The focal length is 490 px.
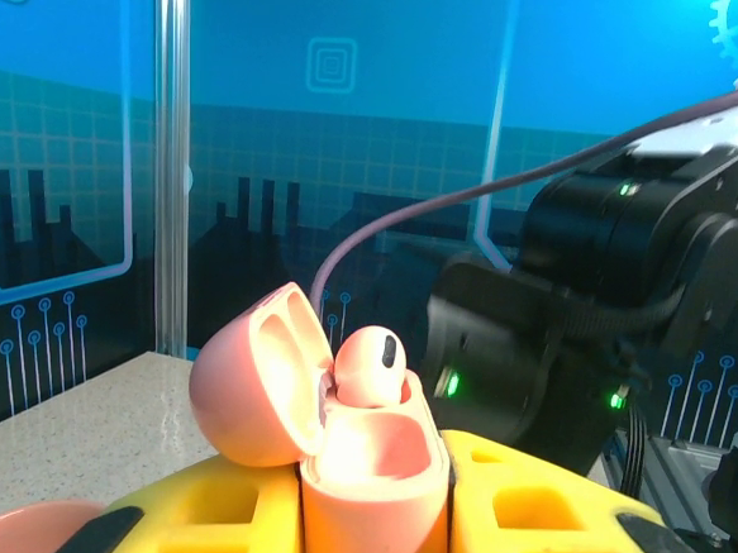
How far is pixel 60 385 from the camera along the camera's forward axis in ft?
2.20

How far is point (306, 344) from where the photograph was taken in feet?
0.29

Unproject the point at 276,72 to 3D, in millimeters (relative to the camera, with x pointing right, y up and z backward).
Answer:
(-139, 307, -741)

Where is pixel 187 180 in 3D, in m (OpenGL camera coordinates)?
(-0.297, 0.158, -0.809)

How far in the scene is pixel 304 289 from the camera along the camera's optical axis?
79.5 centimetres

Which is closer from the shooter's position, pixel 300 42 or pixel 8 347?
pixel 8 347

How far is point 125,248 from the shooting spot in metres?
0.76

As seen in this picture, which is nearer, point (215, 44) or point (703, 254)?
point (703, 254)

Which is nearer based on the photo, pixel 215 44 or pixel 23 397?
pixel 23 397

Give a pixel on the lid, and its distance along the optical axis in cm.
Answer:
(251, 380), 6.0 cm

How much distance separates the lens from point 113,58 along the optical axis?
0.68 meters

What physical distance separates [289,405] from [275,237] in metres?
0.74

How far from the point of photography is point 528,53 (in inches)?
25.51

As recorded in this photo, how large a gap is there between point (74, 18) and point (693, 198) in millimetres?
719

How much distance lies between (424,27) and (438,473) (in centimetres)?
71.7

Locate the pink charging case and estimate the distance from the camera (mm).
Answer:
(375, 462), 71 mm

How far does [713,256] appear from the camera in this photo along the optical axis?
0.17 m

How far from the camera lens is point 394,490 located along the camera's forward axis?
61mm

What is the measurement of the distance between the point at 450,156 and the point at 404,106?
96 millimetres
